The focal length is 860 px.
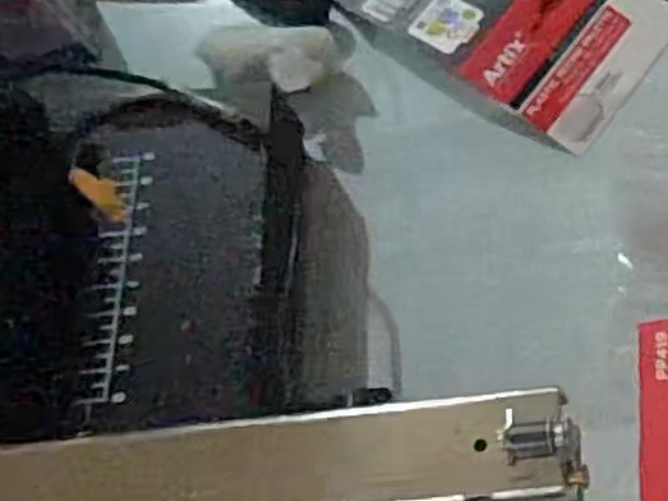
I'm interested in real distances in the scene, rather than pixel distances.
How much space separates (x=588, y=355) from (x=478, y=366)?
4.2cm

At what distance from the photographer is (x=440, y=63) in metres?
0.38

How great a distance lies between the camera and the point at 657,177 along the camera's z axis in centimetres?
33.1

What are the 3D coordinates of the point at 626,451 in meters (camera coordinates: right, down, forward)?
(0.105, 0.074, 0.302)

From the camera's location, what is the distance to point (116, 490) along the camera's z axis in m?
0.25

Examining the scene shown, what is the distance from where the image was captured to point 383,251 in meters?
0.36

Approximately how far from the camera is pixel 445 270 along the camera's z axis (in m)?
0.35

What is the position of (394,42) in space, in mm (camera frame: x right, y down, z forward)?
(28, -93, 390)

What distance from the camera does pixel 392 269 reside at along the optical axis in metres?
0.36

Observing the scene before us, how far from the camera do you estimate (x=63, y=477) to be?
25.3cm

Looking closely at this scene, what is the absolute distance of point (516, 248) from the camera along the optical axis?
343 millimetres

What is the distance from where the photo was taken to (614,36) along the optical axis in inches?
14.15

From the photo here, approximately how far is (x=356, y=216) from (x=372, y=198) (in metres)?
0.01

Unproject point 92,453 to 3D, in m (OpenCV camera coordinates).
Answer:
(-0.057, 0.051, 0.253)
